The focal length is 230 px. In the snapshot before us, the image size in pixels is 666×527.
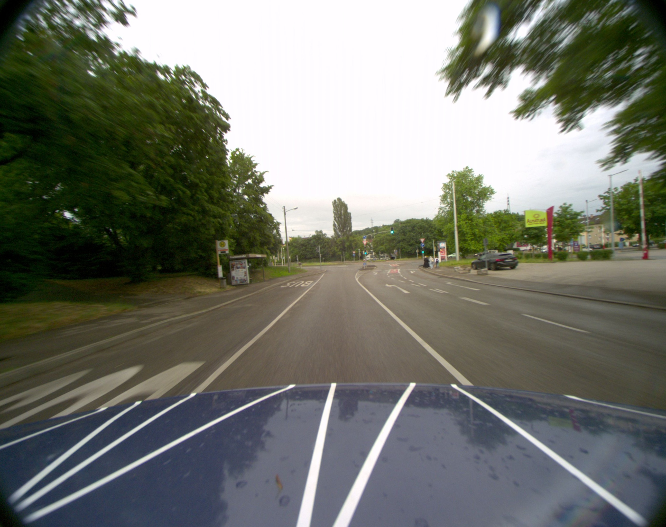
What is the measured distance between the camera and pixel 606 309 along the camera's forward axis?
644 centimetres

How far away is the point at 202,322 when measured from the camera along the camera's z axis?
7.63 metres

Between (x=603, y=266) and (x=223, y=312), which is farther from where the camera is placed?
(x=603, y=266)

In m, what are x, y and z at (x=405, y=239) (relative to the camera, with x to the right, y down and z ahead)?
(24.03, -8.77, 78.52)

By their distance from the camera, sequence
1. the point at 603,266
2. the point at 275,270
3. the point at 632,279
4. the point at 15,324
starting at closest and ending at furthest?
the point at 15,324
the point at 632,279
the point at 603,266
the point at 275,270

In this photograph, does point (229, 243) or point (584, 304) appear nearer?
point (584, 304)

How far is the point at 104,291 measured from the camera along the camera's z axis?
13960 mm

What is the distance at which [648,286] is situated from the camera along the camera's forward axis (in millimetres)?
8291

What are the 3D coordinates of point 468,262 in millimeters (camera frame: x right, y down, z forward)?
(16744, -423, 29201)

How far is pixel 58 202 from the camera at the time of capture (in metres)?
13.3

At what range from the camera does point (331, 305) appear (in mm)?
9476

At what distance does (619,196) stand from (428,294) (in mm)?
55473

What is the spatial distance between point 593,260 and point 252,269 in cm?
3129

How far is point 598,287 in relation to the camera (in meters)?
8.94

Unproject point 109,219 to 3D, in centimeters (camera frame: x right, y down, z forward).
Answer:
(-1034, -216, 1075)

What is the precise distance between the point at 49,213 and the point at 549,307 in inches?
856

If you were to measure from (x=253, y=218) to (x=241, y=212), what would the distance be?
1954mm

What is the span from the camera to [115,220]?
36.0 ft

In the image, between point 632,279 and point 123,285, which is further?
point 123,285

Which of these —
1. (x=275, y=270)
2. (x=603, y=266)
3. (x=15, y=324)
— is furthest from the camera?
(x=275, y=270)

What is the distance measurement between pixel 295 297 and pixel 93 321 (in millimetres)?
7424

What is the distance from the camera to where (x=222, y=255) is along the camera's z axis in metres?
18.4

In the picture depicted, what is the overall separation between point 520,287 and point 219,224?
705 inches
